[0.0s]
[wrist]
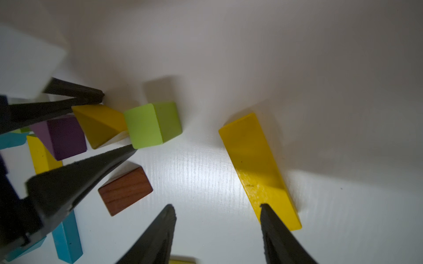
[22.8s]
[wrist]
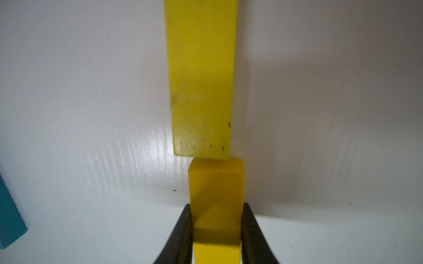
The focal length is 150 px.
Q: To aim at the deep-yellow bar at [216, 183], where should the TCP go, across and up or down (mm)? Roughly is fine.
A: 0 mm right; 30 mm up.
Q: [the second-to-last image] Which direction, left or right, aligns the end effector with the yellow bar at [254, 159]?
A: Right.
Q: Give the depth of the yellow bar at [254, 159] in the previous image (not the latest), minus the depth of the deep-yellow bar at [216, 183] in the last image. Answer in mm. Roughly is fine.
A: 33 mm.
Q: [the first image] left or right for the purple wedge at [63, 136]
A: Left.
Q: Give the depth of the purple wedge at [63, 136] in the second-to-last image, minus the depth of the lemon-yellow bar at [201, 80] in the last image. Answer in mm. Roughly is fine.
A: 87 mm.
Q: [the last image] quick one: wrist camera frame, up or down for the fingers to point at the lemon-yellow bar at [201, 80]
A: Up.
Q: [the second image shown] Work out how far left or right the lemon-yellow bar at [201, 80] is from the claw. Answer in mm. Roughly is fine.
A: 7 mm left.
